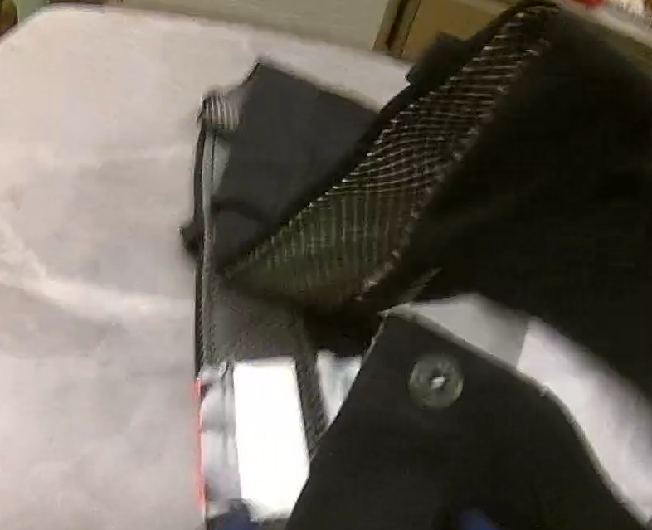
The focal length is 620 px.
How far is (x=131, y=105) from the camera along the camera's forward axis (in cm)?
34.9

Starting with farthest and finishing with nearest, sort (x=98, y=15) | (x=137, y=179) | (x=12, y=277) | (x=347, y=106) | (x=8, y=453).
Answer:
1. (x=98, y=15)
2. (x=347, y=106)
3. (x=137, y=179)
4. (x=12, y=277)
5. (x=8, y=453)

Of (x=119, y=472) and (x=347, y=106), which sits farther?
(x=347, y=106)

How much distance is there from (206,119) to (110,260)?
121 mm

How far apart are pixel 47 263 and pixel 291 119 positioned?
159 millimetres

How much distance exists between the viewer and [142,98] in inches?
14.13

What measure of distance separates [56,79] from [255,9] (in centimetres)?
110.7

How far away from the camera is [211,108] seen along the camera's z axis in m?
0.342

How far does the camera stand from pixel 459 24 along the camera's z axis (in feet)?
4.388

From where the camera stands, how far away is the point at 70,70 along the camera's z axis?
1.226 feet

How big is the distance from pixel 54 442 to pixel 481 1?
1375 millimetres

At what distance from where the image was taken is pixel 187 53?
425mm

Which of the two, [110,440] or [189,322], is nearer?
[110,440]

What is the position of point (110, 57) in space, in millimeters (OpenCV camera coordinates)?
(-147, -148, 400)

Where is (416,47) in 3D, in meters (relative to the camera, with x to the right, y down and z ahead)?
(0.200, -0.508, 1.375)

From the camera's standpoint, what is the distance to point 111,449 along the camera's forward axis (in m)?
0.180

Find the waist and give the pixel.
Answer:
(431, 391)

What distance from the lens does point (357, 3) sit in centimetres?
134.5
